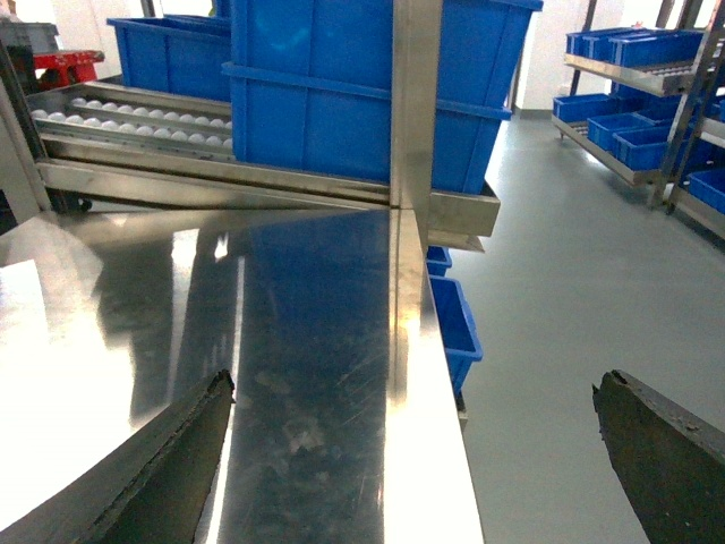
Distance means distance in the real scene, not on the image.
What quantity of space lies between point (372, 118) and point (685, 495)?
2.435 ft

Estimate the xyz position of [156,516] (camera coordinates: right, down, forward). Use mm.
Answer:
(-34, 37, 71)

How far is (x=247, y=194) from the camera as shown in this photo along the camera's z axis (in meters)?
0.745

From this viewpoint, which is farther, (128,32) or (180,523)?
(128,32)

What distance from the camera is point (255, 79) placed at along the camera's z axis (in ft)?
2.406

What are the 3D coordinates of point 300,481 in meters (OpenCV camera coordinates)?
(-0.047, 0.137, 0.308)

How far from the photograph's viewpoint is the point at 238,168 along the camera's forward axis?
2.491ft

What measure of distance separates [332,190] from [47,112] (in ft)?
2.314

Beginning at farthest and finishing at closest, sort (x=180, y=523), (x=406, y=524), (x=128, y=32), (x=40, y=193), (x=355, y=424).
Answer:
(x=128, y=32)
(x=40, y=193)
(x=355, y=424)
(x=406, y=524)
(x=180, y=523)

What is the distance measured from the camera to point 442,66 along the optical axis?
2.322 feet

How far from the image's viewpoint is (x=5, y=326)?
457 millimetres

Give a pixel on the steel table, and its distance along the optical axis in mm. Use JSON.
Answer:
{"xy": [317, 339], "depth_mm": 445}

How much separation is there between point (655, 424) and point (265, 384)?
34.5cm

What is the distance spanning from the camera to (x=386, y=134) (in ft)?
2.504

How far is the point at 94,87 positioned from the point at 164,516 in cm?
131.7

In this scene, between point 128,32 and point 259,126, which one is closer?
point 259,126

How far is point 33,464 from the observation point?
31.9cm

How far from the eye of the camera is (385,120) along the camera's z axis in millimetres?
750
